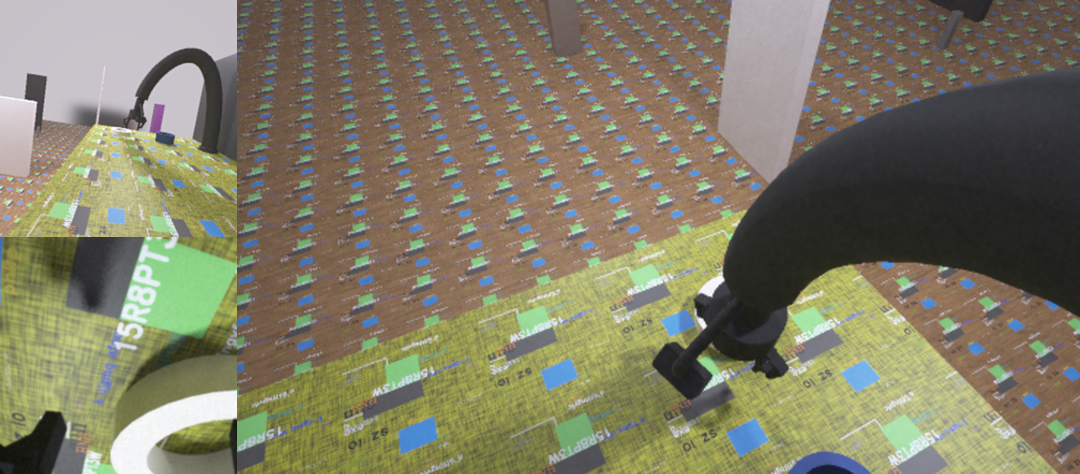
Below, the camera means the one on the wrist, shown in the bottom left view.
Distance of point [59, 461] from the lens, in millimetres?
200
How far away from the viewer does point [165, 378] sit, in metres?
0.126
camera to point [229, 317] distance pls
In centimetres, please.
11.1
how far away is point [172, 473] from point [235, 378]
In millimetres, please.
92
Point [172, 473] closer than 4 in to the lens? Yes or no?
no
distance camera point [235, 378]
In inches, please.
4.4
